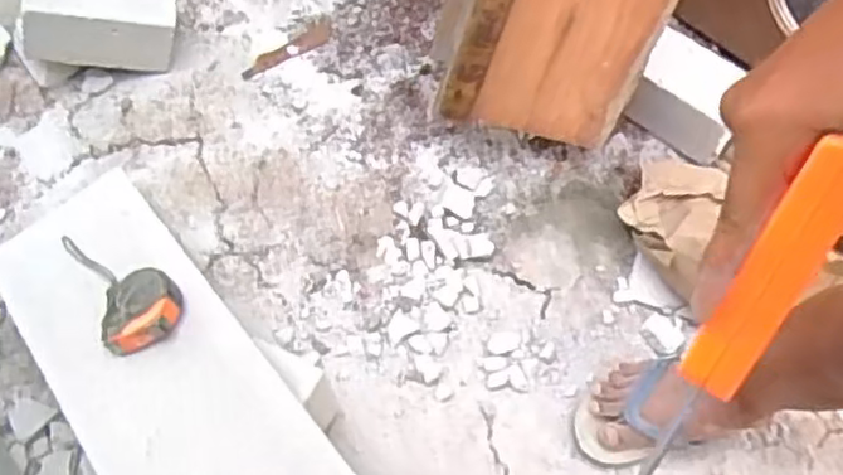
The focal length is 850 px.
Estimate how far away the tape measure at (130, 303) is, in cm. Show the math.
Edge pixels: (70, 238), (119, 355)
Real size ~ 14.6 cm
Size in the image = sqrt((119 - 70)**2 + (355 - 238)**2) = 127 px
Distance = focal length * real size / size in the image = 850 * 14.6 / 127 = 97.7 cm
